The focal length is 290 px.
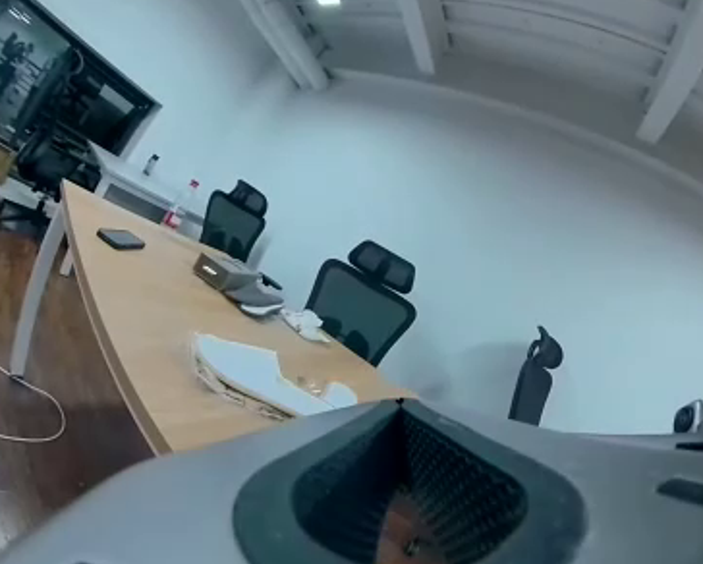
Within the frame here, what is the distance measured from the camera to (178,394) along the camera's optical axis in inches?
13.64

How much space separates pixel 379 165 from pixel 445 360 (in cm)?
151.7

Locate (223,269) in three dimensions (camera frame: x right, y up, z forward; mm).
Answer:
(-381, 34, 844)

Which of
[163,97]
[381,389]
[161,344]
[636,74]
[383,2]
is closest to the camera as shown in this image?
[161,344]

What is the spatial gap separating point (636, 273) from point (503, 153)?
3.926ft

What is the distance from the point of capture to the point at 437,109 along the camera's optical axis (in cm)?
205.3

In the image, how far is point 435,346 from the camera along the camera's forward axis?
1711 mm

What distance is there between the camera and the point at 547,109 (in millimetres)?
1561

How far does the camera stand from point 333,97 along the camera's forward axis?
2586mm

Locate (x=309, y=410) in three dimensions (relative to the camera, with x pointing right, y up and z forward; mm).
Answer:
(-71, -210, 463)

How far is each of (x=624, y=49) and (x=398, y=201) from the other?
188.9 cm

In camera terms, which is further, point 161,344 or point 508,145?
point 508,145

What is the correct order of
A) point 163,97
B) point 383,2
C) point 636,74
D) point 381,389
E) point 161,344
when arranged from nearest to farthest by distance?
point 161,344 → point 381,389 → point 636,74 → point 383,2 → point 163,97

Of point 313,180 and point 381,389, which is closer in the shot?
point 381,389

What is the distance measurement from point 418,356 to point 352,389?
111.5cm

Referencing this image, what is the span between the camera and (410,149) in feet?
6.803

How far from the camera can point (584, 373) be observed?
132.0 cm

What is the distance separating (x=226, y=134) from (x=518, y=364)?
136.77 inches

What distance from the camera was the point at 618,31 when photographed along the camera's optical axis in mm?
926

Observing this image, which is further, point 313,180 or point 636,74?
point 313,180

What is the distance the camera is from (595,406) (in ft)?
4.113

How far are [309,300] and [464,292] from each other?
3.063ft

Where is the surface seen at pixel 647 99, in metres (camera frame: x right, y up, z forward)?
(1.966, 1.222, 1.136)
